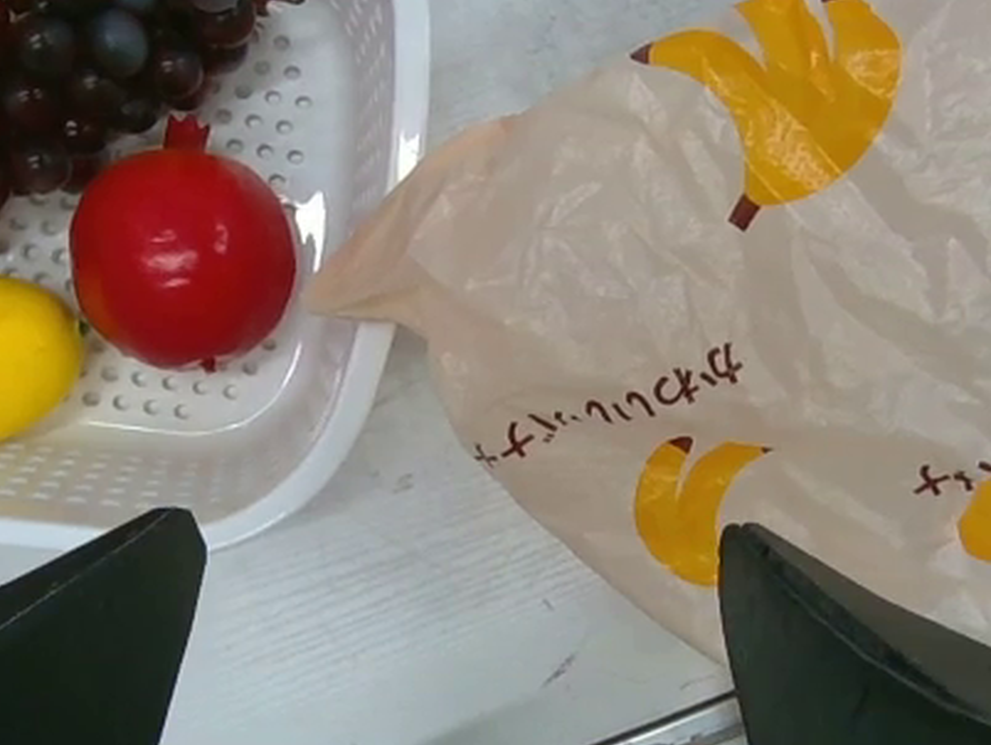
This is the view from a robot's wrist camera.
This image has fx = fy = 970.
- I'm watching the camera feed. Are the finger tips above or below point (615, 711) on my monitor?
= Above
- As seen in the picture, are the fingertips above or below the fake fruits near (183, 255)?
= Below
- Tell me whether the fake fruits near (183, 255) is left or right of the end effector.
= left
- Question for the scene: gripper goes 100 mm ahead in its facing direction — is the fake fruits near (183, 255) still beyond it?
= Yes
